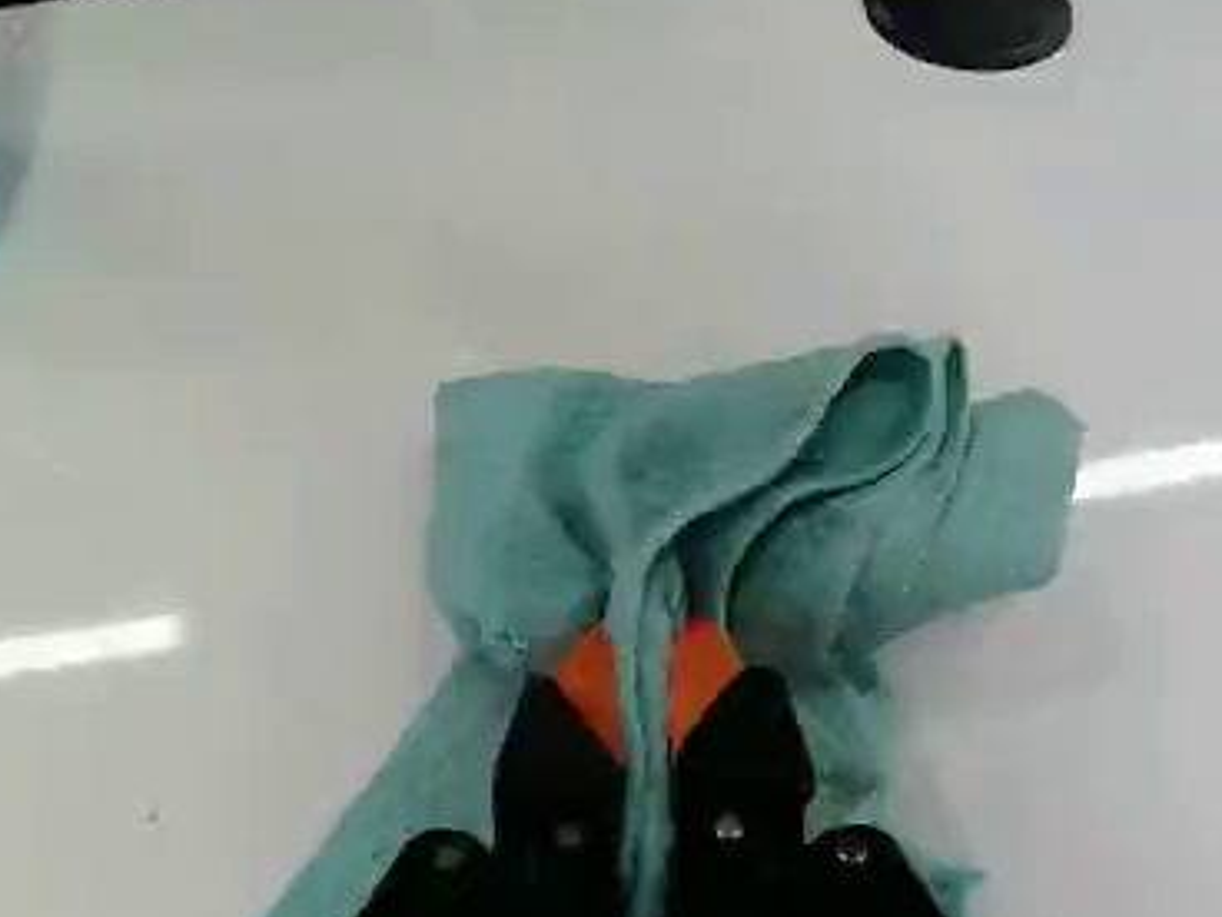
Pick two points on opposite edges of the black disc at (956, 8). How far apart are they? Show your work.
Physical size ≈ 9.1 cm
Edge pixels: (865, 8), (1070, 8)
Size in pixels = 1070 - 865 = 205 px
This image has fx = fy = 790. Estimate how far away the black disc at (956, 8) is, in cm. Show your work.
Distance from the camera = focal length * physical size / size in pixels = 790 * 9.1 / 205 = 35.1 cm
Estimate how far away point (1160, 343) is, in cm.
26.7
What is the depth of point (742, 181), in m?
0.30
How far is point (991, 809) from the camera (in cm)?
20.1
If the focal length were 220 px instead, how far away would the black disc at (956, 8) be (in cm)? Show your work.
Distance from the camera = focal length * physical size / size in pixels = 220 * 9.1 / 205 = 9.8 cm
